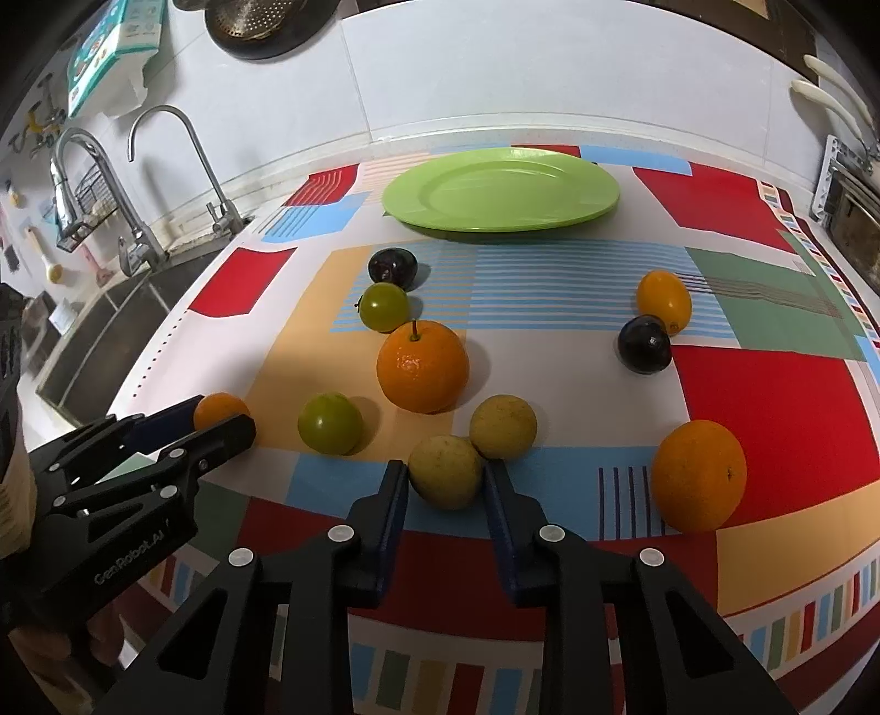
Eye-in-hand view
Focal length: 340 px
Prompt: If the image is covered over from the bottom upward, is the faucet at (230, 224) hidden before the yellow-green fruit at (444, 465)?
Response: no

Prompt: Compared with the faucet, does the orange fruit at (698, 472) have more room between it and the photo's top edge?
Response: yes

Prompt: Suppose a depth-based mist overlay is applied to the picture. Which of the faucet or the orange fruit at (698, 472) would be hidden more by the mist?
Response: the faucet

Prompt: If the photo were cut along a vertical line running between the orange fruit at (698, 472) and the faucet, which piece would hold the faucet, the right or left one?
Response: left

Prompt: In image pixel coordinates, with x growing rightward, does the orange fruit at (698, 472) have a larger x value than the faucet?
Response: yes

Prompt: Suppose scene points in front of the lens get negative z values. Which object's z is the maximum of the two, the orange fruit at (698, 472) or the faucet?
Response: the orange fruit

